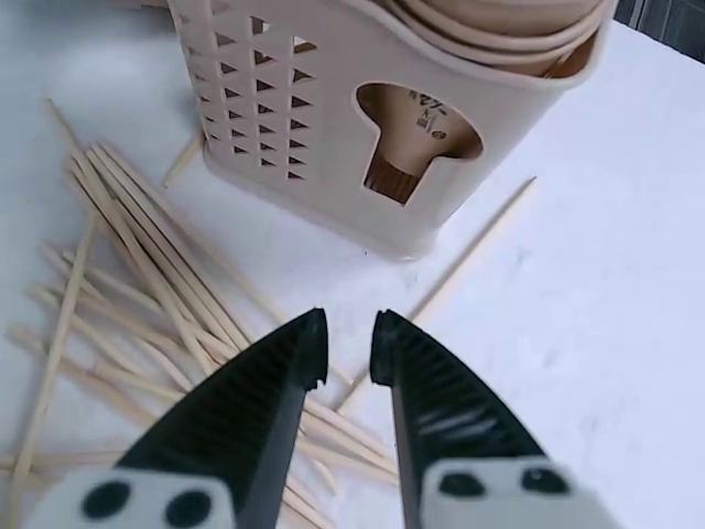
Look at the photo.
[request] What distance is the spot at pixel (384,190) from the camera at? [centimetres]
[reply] About 23.3 centimetres
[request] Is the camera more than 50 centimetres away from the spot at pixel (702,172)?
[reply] No
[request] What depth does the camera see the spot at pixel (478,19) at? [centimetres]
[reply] About 13.0 centimetres
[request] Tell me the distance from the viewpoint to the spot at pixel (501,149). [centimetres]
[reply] About 17.4 centimetres
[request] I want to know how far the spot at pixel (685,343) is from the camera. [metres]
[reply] About 0.297 metres
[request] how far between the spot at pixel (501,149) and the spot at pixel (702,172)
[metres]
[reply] About 0.253 metres
